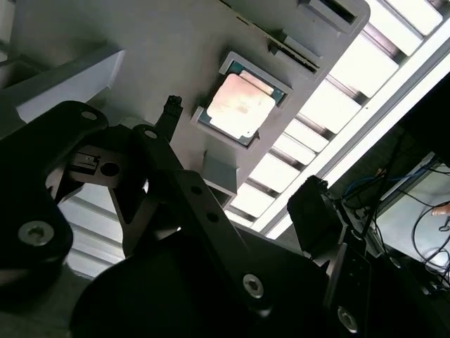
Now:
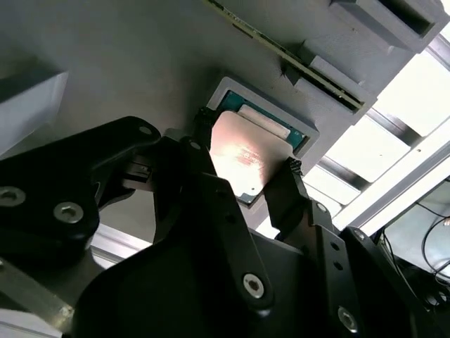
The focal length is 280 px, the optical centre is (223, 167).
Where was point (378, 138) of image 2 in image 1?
[338, 98]
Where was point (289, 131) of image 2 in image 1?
[273, 89]
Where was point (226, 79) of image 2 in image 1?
[231, 53]
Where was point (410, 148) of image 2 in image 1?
[361, 106]
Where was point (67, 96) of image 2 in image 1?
[123, 66]
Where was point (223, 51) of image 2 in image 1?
[230, 35]
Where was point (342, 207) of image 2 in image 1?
[316, 154]
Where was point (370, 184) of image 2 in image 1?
[335, 135]
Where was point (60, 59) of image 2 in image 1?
[122, 40]
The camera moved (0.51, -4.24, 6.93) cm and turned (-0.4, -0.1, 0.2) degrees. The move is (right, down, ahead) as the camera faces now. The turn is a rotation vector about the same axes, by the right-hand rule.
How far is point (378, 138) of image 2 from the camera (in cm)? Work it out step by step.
In image 1: (338, 98)
Lens distortion: small
Without the rotation = (338, 98) rotated by (0.4, 0.1, -0.2) degrees = (339, 95)
Disparity in y = 95 − 138 = -43 px
Pixels from centre = 95 − 167 = -72 px
Depth = (focal length × move down − pixels from centre × move ahead) / disparity = (280 × (-4.24) − (-72) × 6.93) / (-43) = (-1187.2 − (-498.96)) / (-43) = -688.24 / (-43) = 16.0 cm
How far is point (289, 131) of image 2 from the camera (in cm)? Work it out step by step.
In image 1: (273, 89)
Lens distortion: small
Without the rotation = (273, 89) rotated by (0.4, 0.1, -0.2) degrees = (273, 87)
Disparity in y = 87 − 131 = -44 px
Pixels from centre = 87 − 167 = -80 px
Depth = (focal length × move down − pixels from centre × move ahead) / disparity = (280 × (-4.24) − (-80) × 6.93) / (-44) = (-1187.2 − (-554.4)) / (-44) = -632.8 / (-44) = 14.4 cm
